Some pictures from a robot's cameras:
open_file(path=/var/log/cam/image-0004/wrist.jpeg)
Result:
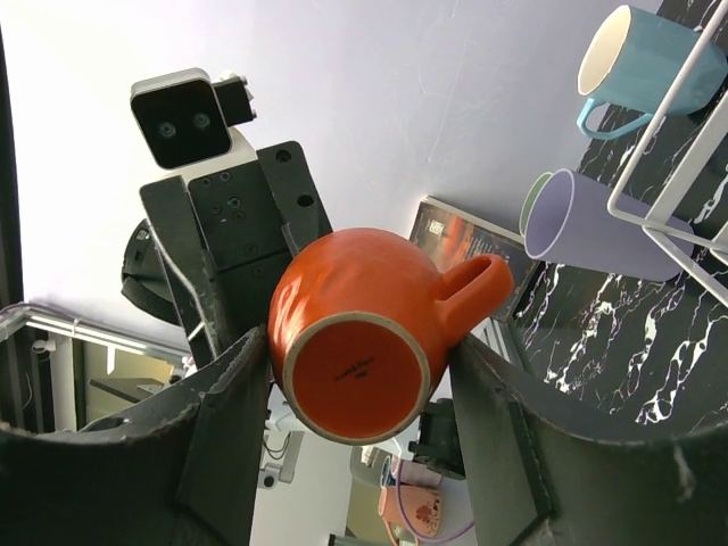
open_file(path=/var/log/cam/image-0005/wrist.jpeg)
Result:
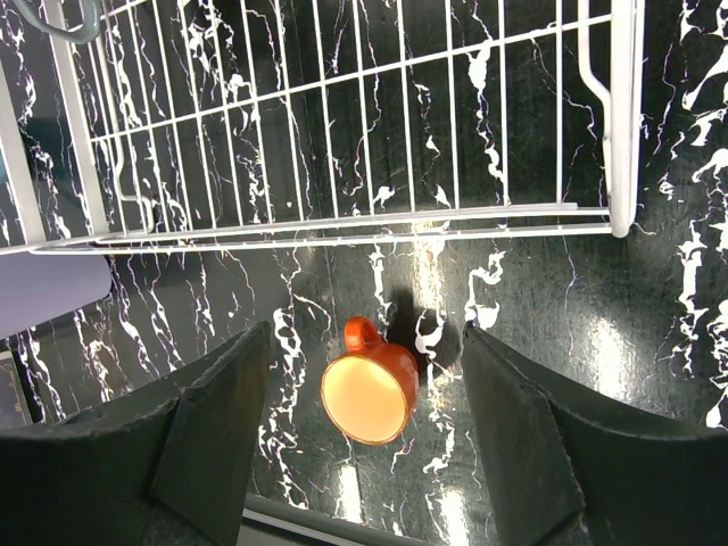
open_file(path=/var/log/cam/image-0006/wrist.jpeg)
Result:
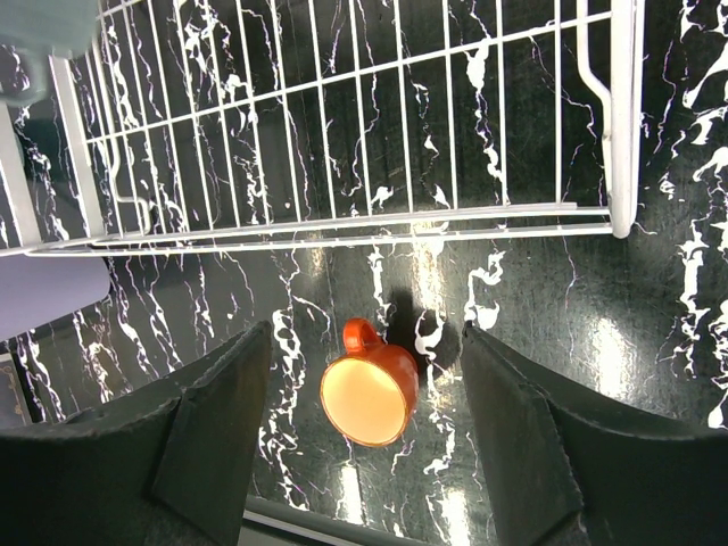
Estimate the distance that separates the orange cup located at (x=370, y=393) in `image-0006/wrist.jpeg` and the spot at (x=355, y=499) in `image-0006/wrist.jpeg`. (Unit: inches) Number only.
6.4
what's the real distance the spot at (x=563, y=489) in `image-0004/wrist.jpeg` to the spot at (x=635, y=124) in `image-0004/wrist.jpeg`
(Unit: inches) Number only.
20.1
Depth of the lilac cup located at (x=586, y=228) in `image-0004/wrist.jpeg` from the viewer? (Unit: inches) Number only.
14.9
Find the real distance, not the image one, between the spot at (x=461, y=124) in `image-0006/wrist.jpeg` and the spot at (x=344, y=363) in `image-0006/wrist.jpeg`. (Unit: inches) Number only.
6.6
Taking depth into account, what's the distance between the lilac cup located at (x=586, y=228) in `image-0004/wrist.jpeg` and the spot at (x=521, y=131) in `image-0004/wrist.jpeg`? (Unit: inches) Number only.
14.0
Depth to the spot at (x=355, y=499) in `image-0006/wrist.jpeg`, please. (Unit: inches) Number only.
15.4
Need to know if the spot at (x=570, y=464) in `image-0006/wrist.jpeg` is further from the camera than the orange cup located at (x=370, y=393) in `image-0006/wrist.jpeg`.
no
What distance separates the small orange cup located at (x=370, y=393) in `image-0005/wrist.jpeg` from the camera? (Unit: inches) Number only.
11.4
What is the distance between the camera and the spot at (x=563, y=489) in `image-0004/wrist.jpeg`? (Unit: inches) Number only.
2.3
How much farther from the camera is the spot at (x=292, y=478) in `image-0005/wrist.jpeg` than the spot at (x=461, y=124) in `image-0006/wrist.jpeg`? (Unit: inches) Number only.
5.9
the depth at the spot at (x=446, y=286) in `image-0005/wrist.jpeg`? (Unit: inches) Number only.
12.1
